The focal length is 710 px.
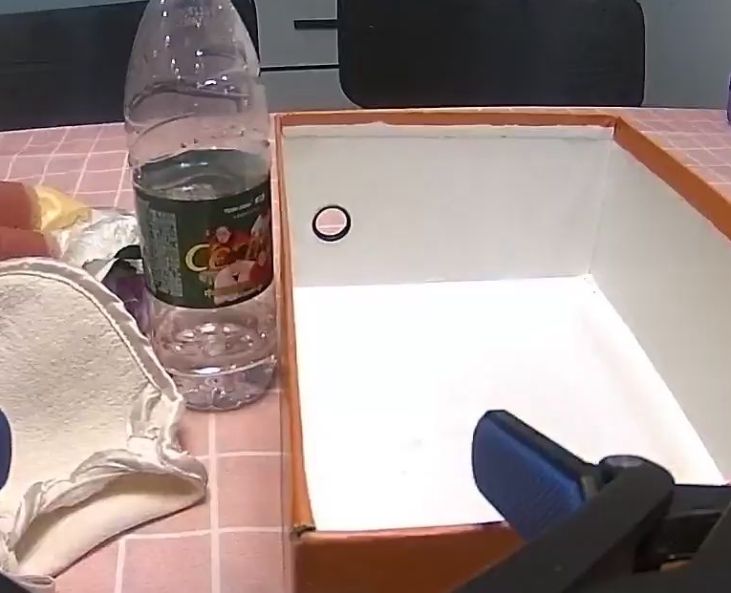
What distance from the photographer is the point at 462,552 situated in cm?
16.1

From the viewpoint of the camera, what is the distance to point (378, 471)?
324mm

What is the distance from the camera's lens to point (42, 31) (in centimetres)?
73.4

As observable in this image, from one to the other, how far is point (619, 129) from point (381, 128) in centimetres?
14.7

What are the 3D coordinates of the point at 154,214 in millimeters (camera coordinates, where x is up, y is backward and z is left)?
(35, -295, 90)

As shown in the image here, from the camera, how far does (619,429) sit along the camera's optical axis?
0.350 m

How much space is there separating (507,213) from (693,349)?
0.148 m

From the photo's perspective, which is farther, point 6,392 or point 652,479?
point 6,392

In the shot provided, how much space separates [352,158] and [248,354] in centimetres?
13.5

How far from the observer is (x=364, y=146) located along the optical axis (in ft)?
1.326

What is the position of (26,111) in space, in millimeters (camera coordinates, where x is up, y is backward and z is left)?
(214, -745, 389)

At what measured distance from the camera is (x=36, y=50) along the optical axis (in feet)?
2.413

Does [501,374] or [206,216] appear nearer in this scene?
[206,216]

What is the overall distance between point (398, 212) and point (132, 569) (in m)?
0.257

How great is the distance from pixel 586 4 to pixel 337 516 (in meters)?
0.783

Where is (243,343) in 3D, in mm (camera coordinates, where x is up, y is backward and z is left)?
(-22, -336, 57)

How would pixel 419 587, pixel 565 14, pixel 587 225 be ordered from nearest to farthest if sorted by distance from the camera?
pixel 419 587
pixel 587 225
pixel 565 14

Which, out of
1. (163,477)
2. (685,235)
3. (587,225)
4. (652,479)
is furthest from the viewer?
(587,225)

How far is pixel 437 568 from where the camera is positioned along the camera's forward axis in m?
0.163

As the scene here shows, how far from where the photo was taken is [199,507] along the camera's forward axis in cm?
29.7

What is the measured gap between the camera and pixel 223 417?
13.70 inches

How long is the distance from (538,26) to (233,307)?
2.261 ft
